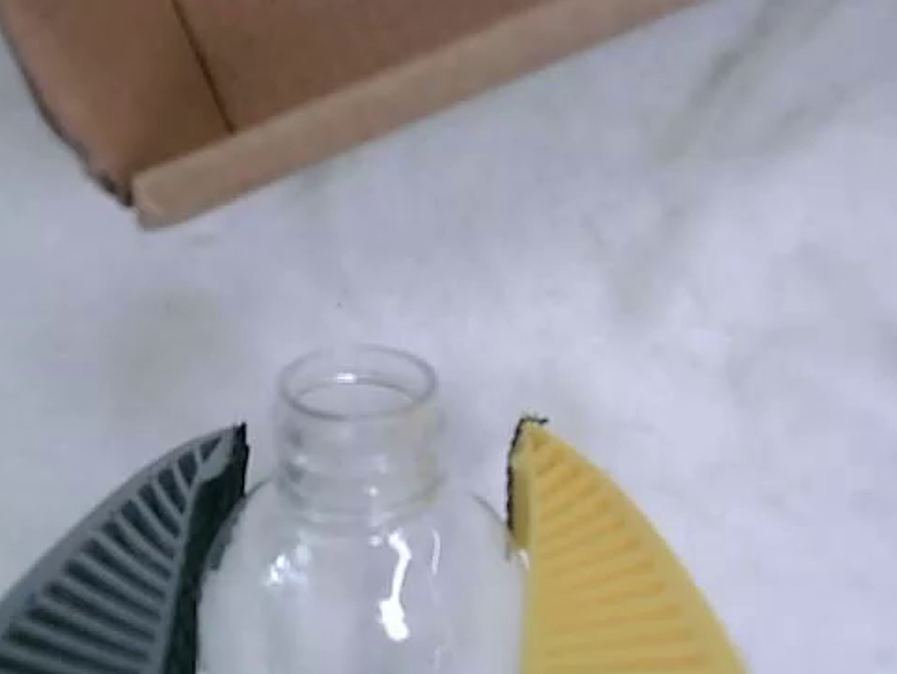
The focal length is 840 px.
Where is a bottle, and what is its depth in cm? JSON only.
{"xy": [360, 596], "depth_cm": 9.7}
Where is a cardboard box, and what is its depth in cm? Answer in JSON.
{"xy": [219, 28], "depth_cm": 12.5}
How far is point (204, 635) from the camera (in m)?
0.097
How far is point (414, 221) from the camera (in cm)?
13.1
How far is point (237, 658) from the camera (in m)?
0.096
